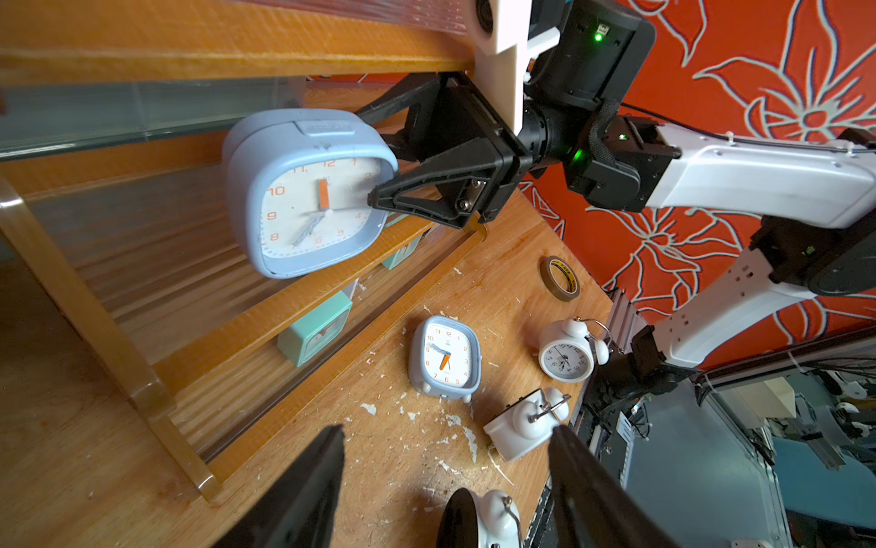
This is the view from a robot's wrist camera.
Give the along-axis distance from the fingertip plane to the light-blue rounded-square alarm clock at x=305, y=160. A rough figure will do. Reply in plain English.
Still 8 cm.
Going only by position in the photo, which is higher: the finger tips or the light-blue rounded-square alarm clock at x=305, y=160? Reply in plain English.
In the photo, the light-blue rounded-square alarm clock at x=305, y=160 appears higher than the finger tips.
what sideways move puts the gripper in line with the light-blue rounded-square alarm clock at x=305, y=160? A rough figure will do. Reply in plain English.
Just about 6 cm left.
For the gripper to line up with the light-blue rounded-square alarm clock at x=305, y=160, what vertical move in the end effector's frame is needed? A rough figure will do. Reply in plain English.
Go 6 cm up.
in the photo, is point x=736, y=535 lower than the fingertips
Yes.
